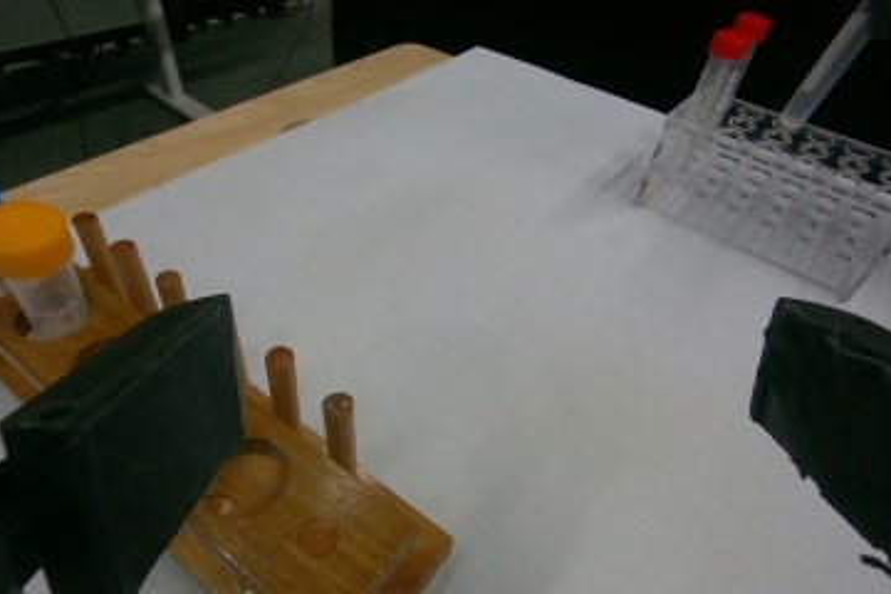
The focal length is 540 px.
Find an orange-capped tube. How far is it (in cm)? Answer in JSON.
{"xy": [21, 231], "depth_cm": 14.1}
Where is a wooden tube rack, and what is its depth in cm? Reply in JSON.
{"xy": [298, 525], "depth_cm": 13.3}
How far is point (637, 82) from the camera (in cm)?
105.4
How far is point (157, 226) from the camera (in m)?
0.338
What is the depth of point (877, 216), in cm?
31.4
